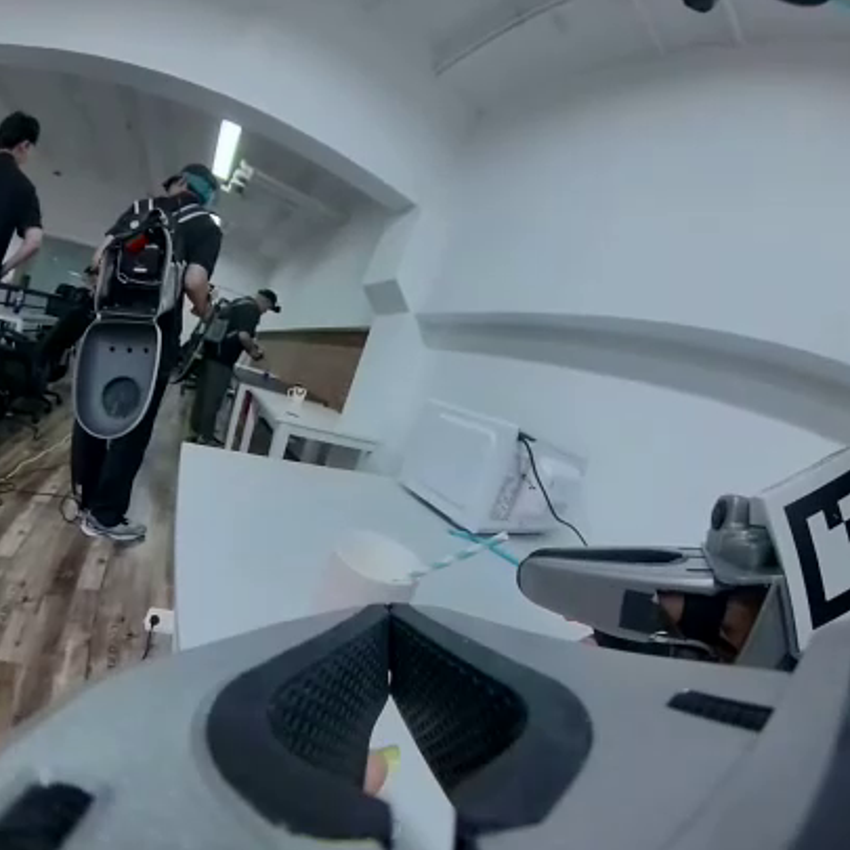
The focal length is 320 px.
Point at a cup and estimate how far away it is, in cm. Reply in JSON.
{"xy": [372, 567], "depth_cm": 24.8}
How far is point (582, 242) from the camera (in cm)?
97.6
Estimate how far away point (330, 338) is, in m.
3.140
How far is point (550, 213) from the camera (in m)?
1.091
